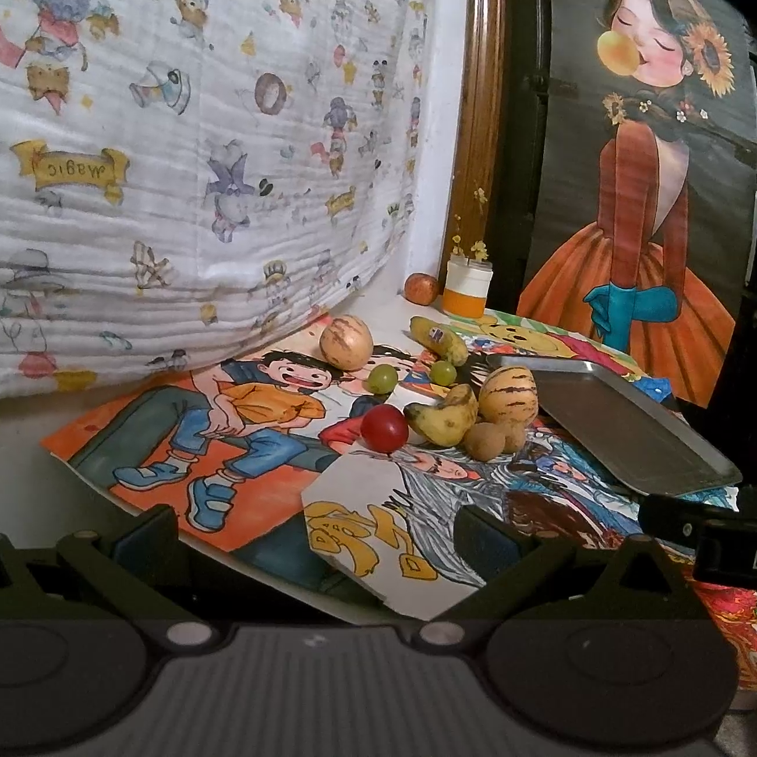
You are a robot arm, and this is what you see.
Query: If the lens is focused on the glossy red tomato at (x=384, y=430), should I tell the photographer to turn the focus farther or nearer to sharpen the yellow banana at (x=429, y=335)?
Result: farther
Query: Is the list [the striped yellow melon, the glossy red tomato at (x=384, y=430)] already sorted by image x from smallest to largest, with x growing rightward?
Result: no
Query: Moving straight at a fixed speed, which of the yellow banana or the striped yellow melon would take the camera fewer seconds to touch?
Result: the striped yellow melon
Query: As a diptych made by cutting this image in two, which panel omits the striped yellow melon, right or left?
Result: left
